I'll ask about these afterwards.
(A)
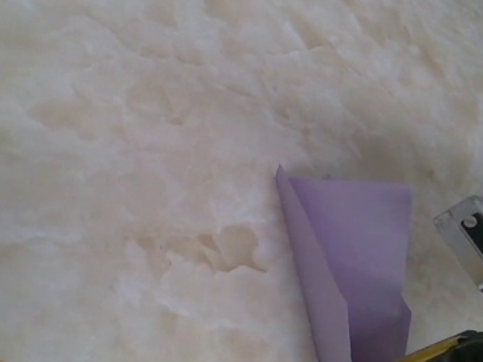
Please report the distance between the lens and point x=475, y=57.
23.1 inches.
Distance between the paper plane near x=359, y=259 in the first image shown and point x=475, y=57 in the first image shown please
13.5 inches.
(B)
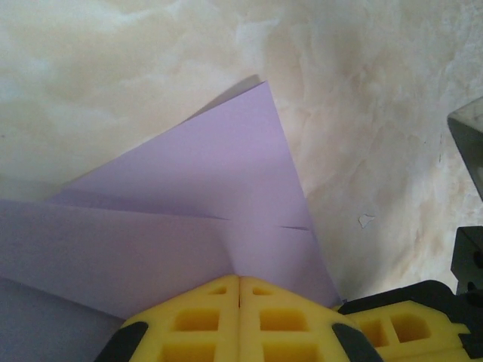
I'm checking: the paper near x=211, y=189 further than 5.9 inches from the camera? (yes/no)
No.
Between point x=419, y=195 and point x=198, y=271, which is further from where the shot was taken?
Point x=419, y=195.
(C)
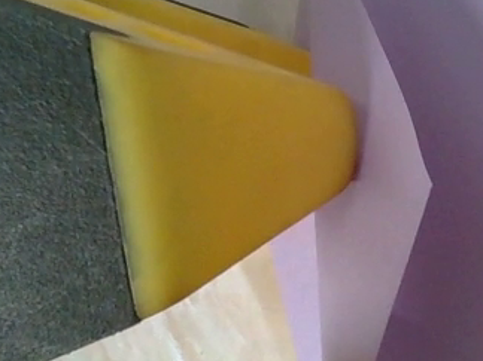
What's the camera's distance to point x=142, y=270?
2.9 inches.
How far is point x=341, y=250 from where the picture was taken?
4.8 inches.
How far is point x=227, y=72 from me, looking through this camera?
2.9 inches.
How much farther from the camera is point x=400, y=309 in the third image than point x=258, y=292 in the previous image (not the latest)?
1.2 inches.
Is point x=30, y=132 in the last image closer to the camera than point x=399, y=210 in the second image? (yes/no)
Yes.
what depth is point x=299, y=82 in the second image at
4.3 inches.
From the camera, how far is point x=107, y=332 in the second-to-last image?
2.8 inches.
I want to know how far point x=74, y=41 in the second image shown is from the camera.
2.5 inches.
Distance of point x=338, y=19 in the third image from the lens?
4.8 inches.
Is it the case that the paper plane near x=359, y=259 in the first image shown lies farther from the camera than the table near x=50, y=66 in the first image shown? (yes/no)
Yes.
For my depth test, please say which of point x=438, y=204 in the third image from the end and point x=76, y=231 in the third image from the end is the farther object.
Point x=438, y=204 in the third image from the end.
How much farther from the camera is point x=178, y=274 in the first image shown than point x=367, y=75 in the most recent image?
6.2 inches.
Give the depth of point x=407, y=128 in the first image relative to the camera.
17.7 inches.
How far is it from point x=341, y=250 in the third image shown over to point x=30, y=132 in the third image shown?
2.8 inches.
